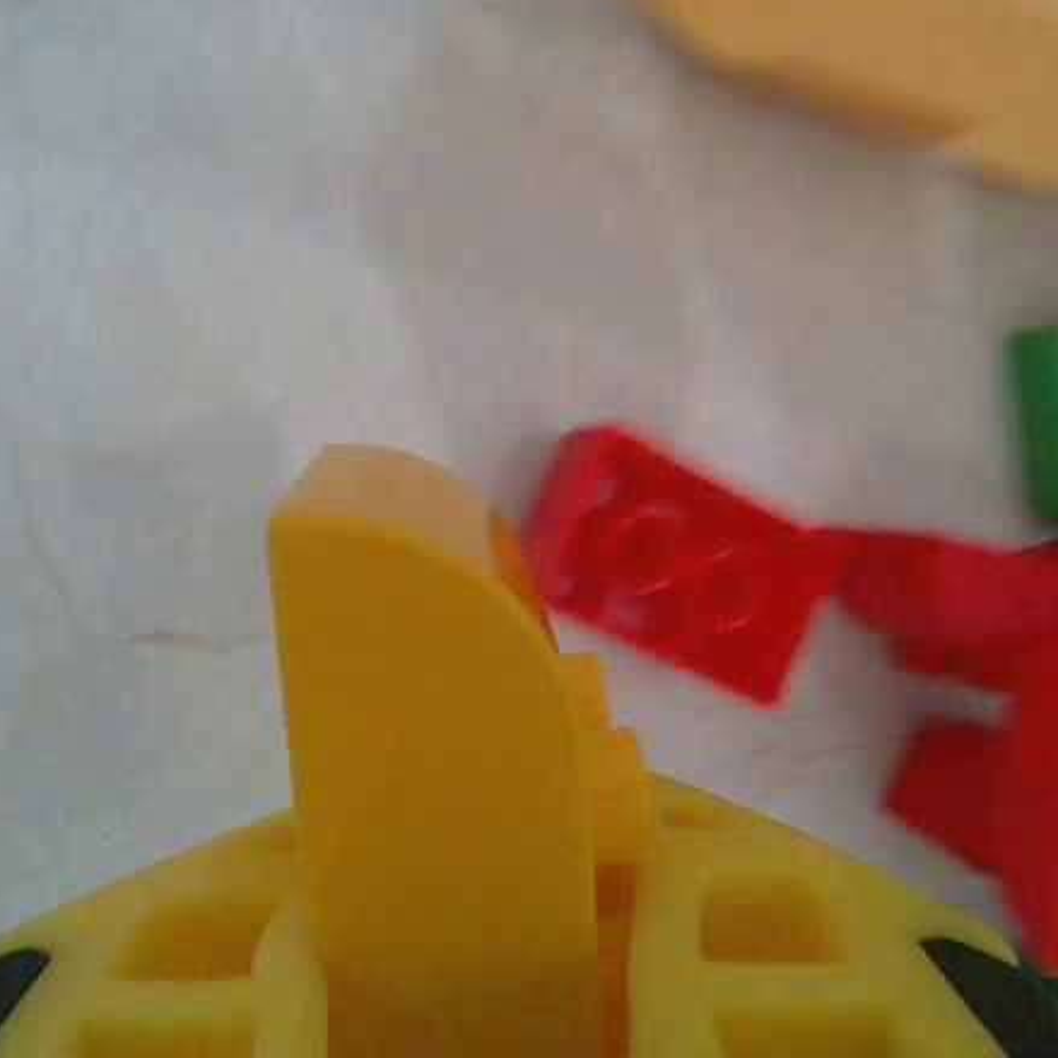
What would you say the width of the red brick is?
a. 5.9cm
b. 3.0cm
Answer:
b. 3.0cm
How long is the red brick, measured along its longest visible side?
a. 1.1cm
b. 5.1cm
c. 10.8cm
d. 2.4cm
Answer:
b. 5.1cm
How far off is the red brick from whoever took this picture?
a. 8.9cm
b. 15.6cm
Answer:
b. 15.6cm
